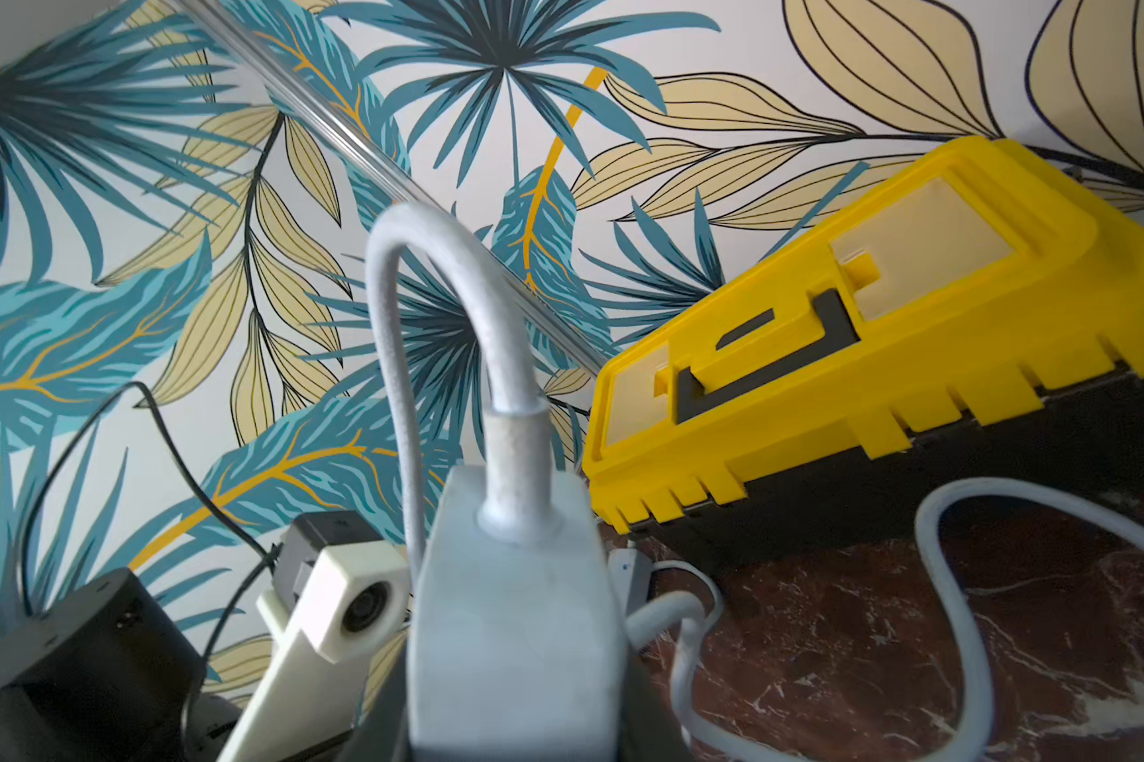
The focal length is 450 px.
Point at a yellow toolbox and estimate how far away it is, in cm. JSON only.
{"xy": [970, 294], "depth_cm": 22.8}
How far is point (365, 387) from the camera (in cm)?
69.9
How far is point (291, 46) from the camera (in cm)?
66.8
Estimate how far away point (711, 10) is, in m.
0.39
